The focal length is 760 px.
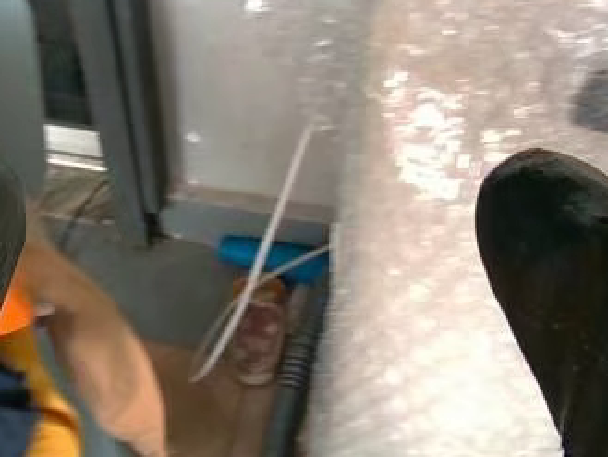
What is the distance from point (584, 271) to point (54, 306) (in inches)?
13.48

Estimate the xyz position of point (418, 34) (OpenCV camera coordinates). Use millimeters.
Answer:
(34, -59, 229)

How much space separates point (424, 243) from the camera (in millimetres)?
274

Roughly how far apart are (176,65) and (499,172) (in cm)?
90.6

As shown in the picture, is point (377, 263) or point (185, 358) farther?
point (185, 358)

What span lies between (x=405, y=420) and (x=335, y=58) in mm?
160

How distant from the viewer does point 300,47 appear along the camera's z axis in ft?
0.86

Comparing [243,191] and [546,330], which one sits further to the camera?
[243,191]

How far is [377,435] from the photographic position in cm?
35.0

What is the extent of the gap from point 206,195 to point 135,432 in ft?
2.00

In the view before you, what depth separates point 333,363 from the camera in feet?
1.18

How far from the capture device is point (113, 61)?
2.985 feet

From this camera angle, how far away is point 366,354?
12.81 inches

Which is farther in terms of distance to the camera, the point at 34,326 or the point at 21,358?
the point at 34,326

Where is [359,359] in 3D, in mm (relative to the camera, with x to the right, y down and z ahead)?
(22, 55, 332)

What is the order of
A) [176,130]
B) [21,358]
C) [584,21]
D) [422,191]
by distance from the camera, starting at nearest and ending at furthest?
[584,21], [422,191], [21,358], [176,130]

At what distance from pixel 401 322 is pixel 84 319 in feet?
0.64

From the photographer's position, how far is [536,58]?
22.0 cm

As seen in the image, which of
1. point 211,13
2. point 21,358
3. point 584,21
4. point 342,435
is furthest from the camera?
point 211,13

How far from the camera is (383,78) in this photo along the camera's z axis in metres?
0.24

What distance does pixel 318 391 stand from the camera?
15.49 inches

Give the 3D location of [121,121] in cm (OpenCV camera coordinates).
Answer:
(-24.4, -14.3, 97.8)

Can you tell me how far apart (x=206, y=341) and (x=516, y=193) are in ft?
3.24
